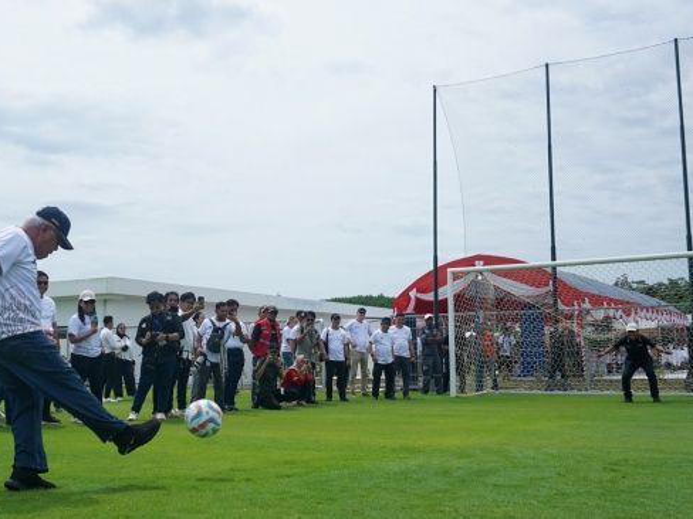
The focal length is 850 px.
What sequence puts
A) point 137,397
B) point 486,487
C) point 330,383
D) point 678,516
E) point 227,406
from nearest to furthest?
point 678,516 < point 486,487 < point 137,397 < point 227,406 < point 330,383

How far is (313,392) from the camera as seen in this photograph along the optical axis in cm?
1732

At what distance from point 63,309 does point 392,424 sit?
2693 cm

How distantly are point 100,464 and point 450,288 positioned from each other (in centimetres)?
1391

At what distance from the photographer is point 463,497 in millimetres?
5230

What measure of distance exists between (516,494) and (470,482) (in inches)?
19.8

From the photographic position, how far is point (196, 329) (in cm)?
1770

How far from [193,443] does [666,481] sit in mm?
4742

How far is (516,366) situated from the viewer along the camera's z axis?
2050 centimetres

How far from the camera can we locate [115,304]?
32.9m

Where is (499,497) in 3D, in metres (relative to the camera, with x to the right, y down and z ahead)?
(0.93, 1.46, 5.23)

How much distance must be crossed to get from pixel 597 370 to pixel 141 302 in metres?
20.7

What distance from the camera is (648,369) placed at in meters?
15.9

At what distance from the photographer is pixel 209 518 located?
460cm

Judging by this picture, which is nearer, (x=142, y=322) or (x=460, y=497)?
(x=460, y=497)

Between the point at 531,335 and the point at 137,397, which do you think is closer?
the point at 137,397

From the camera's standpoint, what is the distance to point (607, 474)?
6.13m

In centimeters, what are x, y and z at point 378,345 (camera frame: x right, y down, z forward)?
(72, 195, 1931)

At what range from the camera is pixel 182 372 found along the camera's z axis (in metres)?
13.9

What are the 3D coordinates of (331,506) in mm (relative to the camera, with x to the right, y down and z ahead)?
(-87, 1434, 4906)

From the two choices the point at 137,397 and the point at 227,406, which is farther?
the point at 227,406

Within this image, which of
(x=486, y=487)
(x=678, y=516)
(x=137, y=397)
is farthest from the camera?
(x=137, y=397)

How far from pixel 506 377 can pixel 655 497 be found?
51.3ft
